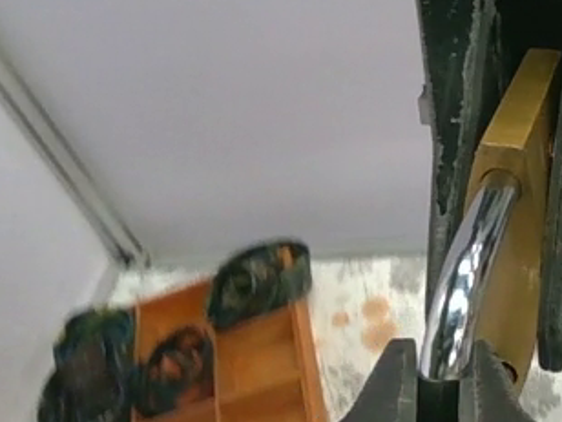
Q: What depth would a depth sensor at the camera report for the surface at (81,84) in cm? Round it. Number only.
A: 92
Q: What depth would a depth sensor at the camera report for the surface at (387,207) in cm? Round it. Number only.
A: 92
Q: What depth would a depth sensor at the camera report for the surface at (333,324) in cm? Round it. Number only.
A: 84
Q: What depth would a depth sensor at the camera report for the surface at (90,364) in cm? Round it. Number only.
A: 82
Q: What depth would a depth sensor at the camera report for the surface at (214,333) in cm? Round it. Number only.
A: 81
Q: What depth would a depth sensor at the camera report for the surface at (409,238) in cm? Round it. Number only.
A: 91
Q: depth from camera for the surface at (513,402)
Report lengths in cm. Round it. Number only.
A: 10
